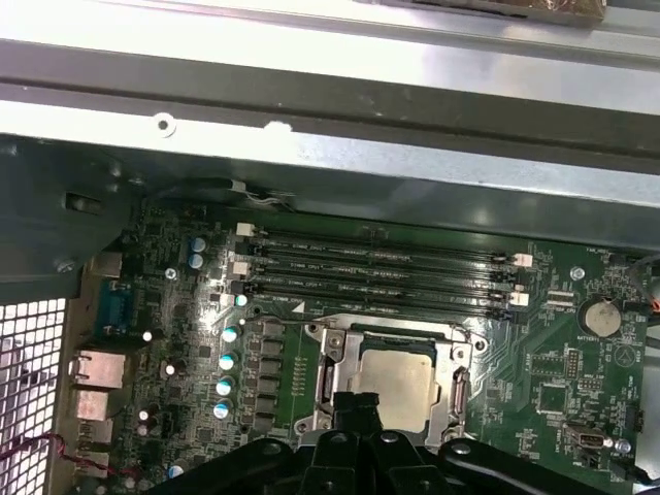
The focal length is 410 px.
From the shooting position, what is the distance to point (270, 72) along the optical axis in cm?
8.1

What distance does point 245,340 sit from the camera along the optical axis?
8.98 inches

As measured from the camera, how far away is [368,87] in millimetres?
81

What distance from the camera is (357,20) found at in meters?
0.258

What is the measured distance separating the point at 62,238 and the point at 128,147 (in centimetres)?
8.9

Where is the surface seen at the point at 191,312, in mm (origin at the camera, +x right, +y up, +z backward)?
(-76, -34, -228)

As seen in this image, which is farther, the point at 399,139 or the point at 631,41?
the point at 631,41

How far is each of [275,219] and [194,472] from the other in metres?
0.151

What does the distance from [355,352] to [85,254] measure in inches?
5.42

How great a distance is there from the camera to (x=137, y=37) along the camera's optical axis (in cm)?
25.5

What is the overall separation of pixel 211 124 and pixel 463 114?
0.050 metres

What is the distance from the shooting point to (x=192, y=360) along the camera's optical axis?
0.746 ft

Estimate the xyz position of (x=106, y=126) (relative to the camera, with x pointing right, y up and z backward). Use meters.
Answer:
(-0.044, 0.025, -0.081)

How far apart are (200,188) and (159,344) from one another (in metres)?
0.099

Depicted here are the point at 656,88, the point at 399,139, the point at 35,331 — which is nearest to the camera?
the point at 399,139

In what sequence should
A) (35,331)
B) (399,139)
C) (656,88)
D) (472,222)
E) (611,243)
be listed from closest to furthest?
(399,139) < (35,331) < (472,222) < (611,243) < (656,88)

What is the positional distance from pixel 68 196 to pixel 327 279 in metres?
0.130

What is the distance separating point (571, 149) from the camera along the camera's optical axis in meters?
0.083

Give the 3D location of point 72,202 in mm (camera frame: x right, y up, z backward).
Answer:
(-90, 17, -143)

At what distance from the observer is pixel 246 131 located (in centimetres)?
8.2

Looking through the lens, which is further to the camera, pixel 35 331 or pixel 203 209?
pixel 203 209

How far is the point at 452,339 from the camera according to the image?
0.746ft
